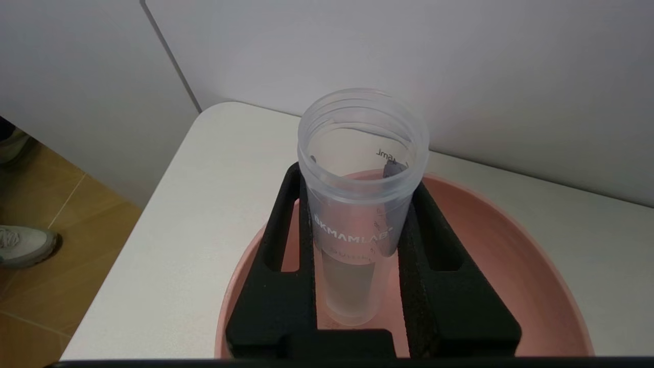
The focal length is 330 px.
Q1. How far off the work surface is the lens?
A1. The camera is 8.7 in above the work surface.

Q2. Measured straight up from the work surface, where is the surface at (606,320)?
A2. The surface at (606,320) is 0.0 in above the work surface.

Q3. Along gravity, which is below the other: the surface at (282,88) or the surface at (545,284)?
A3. Of the surface at (282,88) and the surface at (545,284), the surface at (282,88) is lower.

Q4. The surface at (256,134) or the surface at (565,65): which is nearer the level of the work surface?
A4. Of the surface at (256,134) and the surface at (565,65), the surface at (256,134) is lower.

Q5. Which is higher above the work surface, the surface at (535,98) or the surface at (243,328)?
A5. The one that's higher is the surface at (243,328).

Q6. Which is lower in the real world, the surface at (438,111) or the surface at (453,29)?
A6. The one that's lower is the surface at (438,111).

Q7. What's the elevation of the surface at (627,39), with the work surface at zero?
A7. Relative to the work surface, the height of the surface at (627,39) is 4.6 in.

